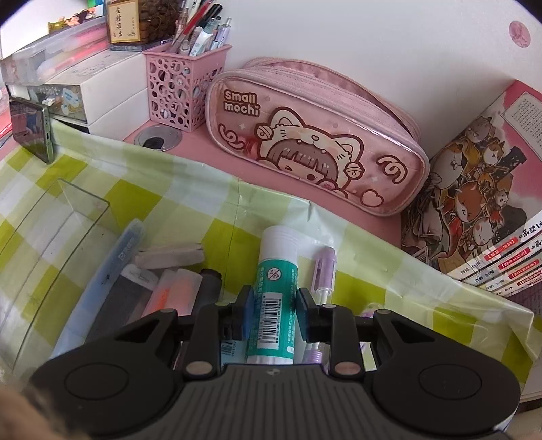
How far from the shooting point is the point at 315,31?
0.195m

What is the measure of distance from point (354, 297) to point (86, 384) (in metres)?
0.195

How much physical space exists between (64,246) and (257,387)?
21.1 cm

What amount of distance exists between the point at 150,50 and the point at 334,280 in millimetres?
299

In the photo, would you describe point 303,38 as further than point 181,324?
Yes

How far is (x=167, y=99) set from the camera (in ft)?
0.793

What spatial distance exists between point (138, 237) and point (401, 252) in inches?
8.21

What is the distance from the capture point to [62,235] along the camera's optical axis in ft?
0.551

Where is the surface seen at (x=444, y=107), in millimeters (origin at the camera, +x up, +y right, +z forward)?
(141, 190, 203)

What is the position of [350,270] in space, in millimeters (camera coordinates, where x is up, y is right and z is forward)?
(-30, 67, 210)

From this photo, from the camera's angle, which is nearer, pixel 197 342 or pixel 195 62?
pixel 197 342

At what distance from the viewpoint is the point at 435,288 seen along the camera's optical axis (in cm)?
17.5

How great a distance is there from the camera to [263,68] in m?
0.186

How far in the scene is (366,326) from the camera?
3.27 inches

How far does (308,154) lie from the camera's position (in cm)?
21.9

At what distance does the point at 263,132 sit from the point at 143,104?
0.164m

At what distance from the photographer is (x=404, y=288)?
0.647ft

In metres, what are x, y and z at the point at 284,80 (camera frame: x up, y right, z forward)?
(0.128, 0.010, 0.179)

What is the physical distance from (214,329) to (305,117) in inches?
7.03

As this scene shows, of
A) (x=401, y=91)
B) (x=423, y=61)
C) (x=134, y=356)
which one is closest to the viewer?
(x=134, y=356)

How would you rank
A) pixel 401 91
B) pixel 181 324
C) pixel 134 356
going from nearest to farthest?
pixel 134 356 → pixel 181 324 → pixel 401 91

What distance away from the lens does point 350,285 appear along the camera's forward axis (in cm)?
20.4

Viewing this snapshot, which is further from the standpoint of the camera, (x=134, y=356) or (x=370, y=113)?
(x=370, y=113)
